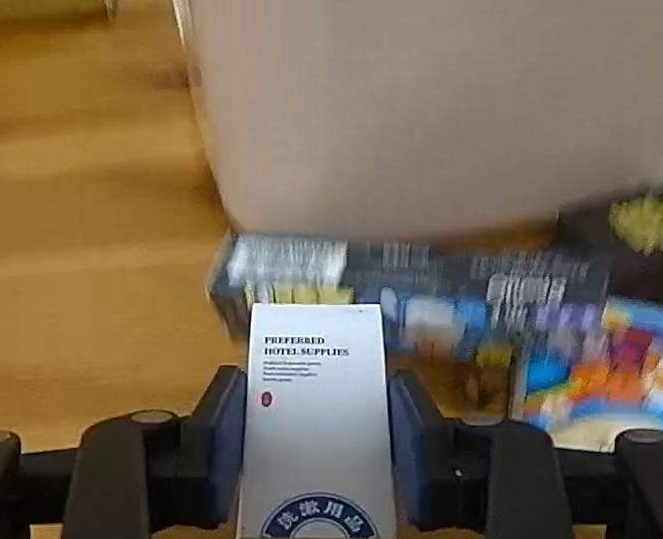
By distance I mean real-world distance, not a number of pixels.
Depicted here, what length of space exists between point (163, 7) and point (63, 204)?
16.8cm

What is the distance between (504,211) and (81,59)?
22.7 cm

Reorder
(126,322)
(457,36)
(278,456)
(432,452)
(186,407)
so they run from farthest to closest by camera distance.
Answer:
(126,322)
(186,407)
(457,36)
(278,456)
(432,452)

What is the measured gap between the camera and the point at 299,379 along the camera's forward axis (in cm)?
14.7

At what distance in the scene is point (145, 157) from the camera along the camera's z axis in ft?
0.971

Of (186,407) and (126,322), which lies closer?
(186,407)

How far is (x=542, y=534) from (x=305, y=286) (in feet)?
0.450

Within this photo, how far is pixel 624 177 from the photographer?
0.247 metres

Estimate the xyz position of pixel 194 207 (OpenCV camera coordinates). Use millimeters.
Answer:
(-51, -23, 275)

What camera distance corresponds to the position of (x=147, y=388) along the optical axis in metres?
0.218

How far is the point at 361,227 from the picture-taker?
23.9 cm

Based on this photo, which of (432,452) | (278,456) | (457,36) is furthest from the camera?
(457,36)

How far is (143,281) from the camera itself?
0.248 metres

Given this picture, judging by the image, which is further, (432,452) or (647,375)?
(647,375)

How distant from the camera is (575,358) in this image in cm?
19.5

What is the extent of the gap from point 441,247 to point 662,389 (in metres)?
0.094

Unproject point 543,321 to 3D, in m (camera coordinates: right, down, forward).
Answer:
(0.053, 0.014, 0.184)

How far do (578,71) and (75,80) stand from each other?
0.238 m

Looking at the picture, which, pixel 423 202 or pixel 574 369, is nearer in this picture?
pixel 574 369

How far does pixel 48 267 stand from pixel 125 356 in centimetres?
5.2

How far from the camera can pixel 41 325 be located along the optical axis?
232 mm

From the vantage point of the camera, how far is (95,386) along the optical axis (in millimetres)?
217

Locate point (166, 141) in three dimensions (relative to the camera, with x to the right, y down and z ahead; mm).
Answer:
(-69, -53, 304)
